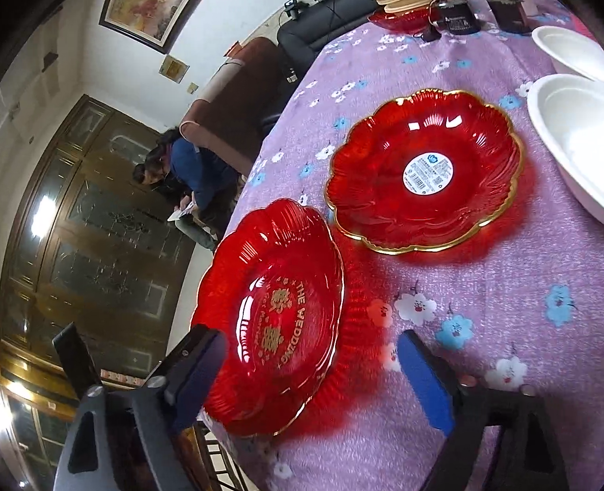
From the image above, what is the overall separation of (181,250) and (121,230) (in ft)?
2.85

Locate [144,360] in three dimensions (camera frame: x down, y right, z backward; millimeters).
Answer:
(1378, -1991, -2320)

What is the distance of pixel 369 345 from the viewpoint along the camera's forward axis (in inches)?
5.70

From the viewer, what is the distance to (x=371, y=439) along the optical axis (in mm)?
113

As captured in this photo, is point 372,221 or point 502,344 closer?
point 502,344

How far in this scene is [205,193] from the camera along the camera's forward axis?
4.865ft

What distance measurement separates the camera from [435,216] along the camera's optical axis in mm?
153

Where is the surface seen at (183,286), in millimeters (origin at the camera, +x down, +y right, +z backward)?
(488, -1495, -2760)

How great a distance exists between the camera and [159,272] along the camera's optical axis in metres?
2.64

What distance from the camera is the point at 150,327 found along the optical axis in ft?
8.03

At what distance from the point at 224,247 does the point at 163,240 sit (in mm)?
2961

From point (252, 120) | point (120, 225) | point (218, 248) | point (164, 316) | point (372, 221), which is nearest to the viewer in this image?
point (372, 221)

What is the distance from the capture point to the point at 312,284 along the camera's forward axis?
199mm

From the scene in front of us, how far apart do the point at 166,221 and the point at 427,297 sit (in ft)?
10.53

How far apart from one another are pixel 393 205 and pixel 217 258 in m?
0.20

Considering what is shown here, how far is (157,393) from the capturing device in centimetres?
5.9

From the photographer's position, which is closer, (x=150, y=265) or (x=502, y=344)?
(x=502, y=344)
